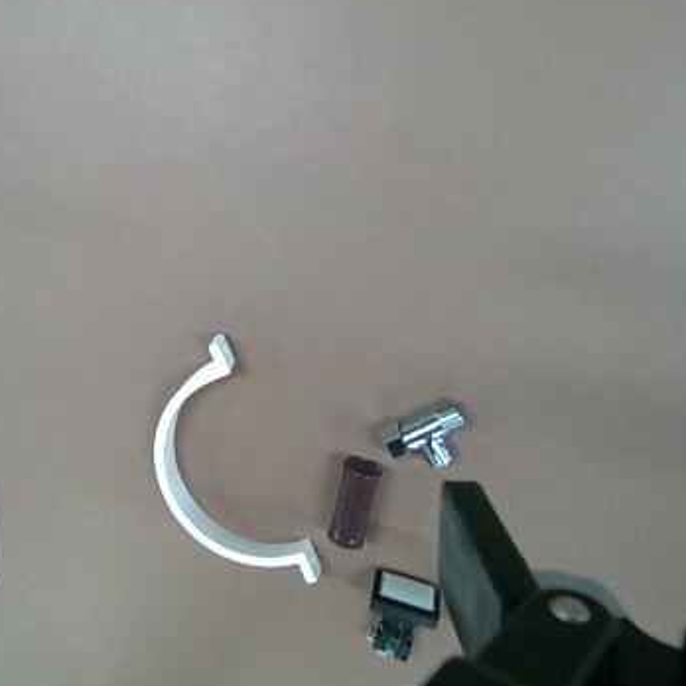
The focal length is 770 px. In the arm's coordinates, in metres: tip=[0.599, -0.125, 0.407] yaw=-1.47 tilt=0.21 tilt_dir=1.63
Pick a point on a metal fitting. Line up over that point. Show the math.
Metal fitting: pixel (424, 434)
Spot straight below the gripper: (366, 275)
Offset right in the image ~ 0.042 m
Offset up in the image ~ -0.113 m
Image right, in the arm's axes = (cos(yaw), sin(yaw)) = (cos(-1.47), sin(-1.47)) = (0.101, -0.995)
Image up, in the arm's axes = (-sin(yaw), cos(yaw)) = (0.995, 0.101)
Move = offset right * image right + offset up * image up = 0.042 * (0.101, -0.995) + (-0.113) * (0.995, 0.101) = (-0.108, -0.053) m
Target = tip + move = (0.599, -0.125) + (-0.108, -0.053) = (0.491, -0.178) m
Length of the move = sqrt((-0.108)**2 + (-0.053)**2) = 0.120 m
Lined up to begin with (within 0.02 m)? 0.120 >= 0.02, so no
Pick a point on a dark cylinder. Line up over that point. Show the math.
Dark cylinder: pixel (359, 481)
Spot straight below the gripper: (366, 275)
Offset right in the image ~ -0.004 m
Offset up in the image ~ -0.148 m
Image right, in the arm's axes = (cos(yaw), sin(yaw)) = (cos(-1.47), sin(-1.47)) = (0.101, -0.995)
Image up, in the arm's axes = (-sin(yaw), cos(yaw)) = (0.995, 0.101)
Move = offset right * image right + offset up * image up = -0.004 * (0.101, -0.995) + (-0.148) * (0.995, 0.101) = (-0.148, -0.011) m
Target = tip + move = (0.599, -0.125) + (-0.148, -0.011) = (0.451, -0.136) m
Length of the move = sqrt((-0.148)**2 + (-0.011)**2) = 0.148 m
Lined up to begin with (within 0.02 m)? 0.148 >= 0.02, so no
